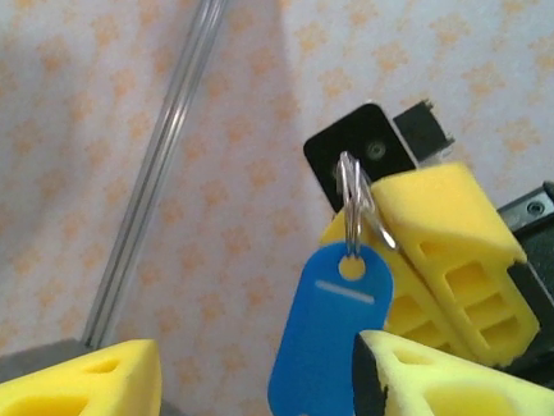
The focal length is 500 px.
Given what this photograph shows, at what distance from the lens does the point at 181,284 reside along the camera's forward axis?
91.6cm

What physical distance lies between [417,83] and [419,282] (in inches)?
27.45

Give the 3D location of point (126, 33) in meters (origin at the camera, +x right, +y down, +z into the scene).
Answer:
(-0.237, -0.273, 0.760)

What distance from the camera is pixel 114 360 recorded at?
0.083 meters

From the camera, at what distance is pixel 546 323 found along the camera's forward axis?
140 millimetres

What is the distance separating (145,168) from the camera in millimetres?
919

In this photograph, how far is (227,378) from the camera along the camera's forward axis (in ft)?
2.873

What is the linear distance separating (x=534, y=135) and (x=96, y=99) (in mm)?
646

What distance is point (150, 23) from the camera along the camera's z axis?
798 millimetres

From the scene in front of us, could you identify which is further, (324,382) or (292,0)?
(292,0)

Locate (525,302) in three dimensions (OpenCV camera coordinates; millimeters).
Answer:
(65, 24, 135)

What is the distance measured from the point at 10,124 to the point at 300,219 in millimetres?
454

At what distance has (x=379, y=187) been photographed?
0.129 m

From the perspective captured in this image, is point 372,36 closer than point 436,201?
No

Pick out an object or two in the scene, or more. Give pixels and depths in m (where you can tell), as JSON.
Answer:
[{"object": "fob", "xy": [364, 149], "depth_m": 0.222}, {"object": "keyring", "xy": [353, 200]}]

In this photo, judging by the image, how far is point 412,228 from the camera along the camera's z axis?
0.122 meters

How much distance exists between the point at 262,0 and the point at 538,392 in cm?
89.5

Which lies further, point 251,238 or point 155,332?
point 155,332
